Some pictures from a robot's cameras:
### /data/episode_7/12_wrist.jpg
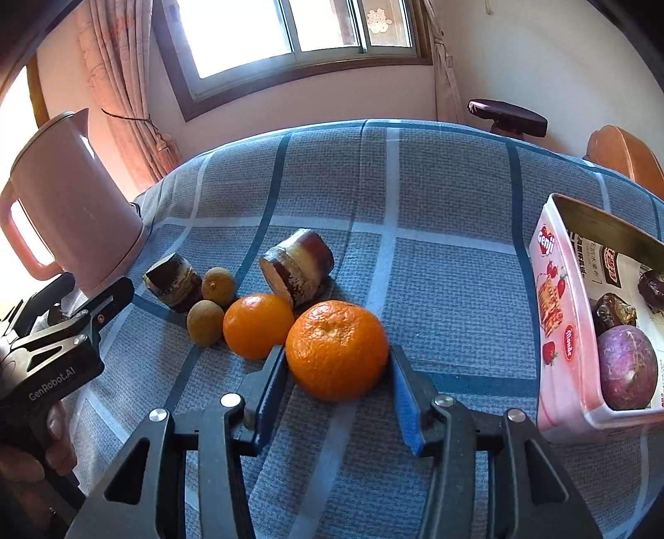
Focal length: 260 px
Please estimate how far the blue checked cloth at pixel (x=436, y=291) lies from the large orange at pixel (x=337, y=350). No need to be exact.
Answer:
0.08 meters
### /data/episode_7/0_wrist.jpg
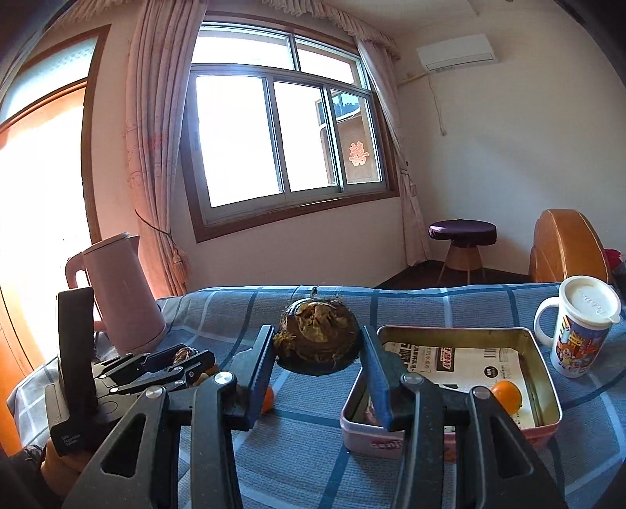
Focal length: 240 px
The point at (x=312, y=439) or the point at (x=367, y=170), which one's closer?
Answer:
the point at (x=312, y=439)
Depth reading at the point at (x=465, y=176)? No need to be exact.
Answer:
1.86 meters
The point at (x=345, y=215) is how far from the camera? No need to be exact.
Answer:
1.75 meters
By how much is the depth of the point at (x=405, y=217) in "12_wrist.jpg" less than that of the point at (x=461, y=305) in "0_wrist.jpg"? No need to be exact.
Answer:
0.10 meters
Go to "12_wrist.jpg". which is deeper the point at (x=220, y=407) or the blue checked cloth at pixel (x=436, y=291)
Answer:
the blue checked cloth at pixel (x=436, y=291)
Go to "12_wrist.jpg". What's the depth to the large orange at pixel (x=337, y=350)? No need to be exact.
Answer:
0.10 meters
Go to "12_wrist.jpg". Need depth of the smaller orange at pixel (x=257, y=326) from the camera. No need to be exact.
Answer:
0.12 meters
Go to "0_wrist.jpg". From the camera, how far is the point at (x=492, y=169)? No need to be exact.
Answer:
1.63 meters
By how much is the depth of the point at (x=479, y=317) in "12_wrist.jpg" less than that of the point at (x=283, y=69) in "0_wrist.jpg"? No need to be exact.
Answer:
1.13 meters
